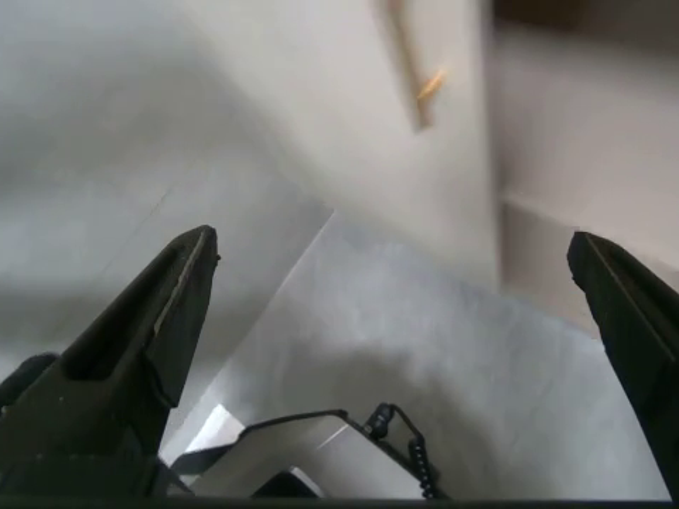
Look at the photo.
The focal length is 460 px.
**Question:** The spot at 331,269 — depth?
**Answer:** From where the picture was taken, the spot at 331,269 is about 43.6 inches away.

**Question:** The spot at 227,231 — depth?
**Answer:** From where the picture was taken, the spot at 227,231 is about 34.1 inches away.

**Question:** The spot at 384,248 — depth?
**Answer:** From where the picture was taken, the spot at 384,248 is about 42.3 inches away.

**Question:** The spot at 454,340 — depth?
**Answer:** From where the picture was taken, the spot at 454,340 is about 37.3 inches away.

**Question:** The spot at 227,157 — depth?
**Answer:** From where the picture was taken, the spot at 227,157 is about 31.9 inches away.

